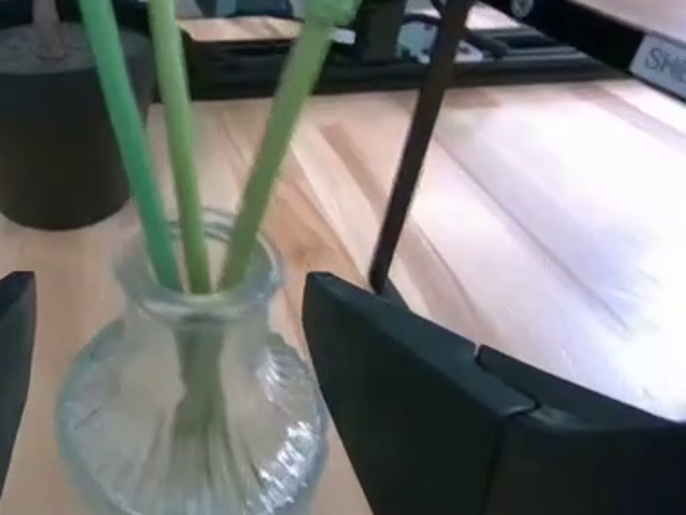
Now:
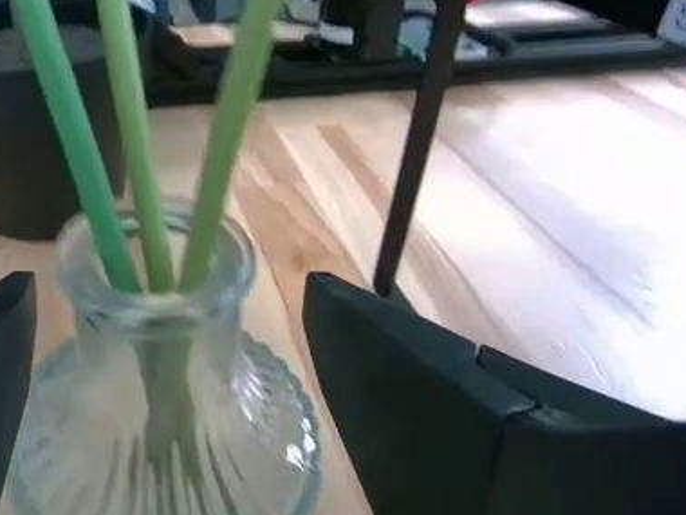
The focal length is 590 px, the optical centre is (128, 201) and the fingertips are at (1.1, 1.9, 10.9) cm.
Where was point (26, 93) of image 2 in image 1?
[50, 94]
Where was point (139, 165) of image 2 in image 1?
[186, 183]
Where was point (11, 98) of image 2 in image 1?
[35, 97]
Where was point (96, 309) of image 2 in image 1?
[145, 303]
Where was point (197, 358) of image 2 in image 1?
[228, 349]
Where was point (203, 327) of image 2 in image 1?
[234, 324]
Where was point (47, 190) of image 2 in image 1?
[67, 184]
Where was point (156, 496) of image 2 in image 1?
[195, 459]
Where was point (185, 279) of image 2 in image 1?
[223, 283]
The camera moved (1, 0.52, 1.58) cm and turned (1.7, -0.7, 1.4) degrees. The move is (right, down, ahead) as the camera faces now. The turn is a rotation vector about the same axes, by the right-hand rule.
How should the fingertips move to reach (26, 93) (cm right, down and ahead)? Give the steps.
Same point in image 1: (50, 94)
Lens distortion: small
With the camera's turn undone = (50, 94) rotated by (-1.7, 0.7, -1.4) degrees = (55, 114)
Shift in x = 55 − 26 = 29 px
Pixels from centre = 55 − 128 = -73 px
Depth = (focal length × move right − pixels from centre × move ahead) / shift = (590 × 1 − (-73) × 1.58) / 29 = (590 − (-115.34)) / 29 = 705.34 / 29 = 24.3 cm
Right of the camera = (x − centre x) × depth / focal length = (26 − 128) × 24.3 / 590 = -4.2 cm
Down from the camera = (y − centre y) × depth / focal length = (93 − 201) × 24.3 / 590 = -4.4 cm
From the fingertips = (right, down, depth) − fingertips = (-4.2, -4.4, 24.3) − (1.1, 1.9, 10.9) = (-5.3, -6.3, 13.4) cm
If I closed now, would that point be between the fingertips? no
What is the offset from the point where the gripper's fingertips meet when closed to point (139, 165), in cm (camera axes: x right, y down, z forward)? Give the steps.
Same point in image 1: (186, 183)
Lens distortion: small
With the camera's turn undone = (186, 183) rotated by (-1.7, 0.7, -1.4) degrees = (193, 199)
Shift in x = 193 − 139 = 54 px
Pixels from centre = 193 − 128 = 65 px
Depth = (focal length × move right − pixels from centre × move ahead) / shift = (590 × 1 − 65 × 1.58) / 54 = (590 − 102.7) / 54 = 487.3 / 54 = 9.0 cm
Right of the camera = (x − centre x) × depth / focal length = (139 − 128) × 9.0 / 590 = 0.2 cm
Down from the camera = (y − centre y) × depth / focal length = (165 − 201) × 9.0 / 590 = -0.5 cm
From the fingertips = (right, down, depth) − fingertips = (0.2, -0.5, 9.0) − (1.1, 1.9, 10.9) = (-0.9, -2.4, -1.9) cm
If I closed now, would that point be between the fingertips? no
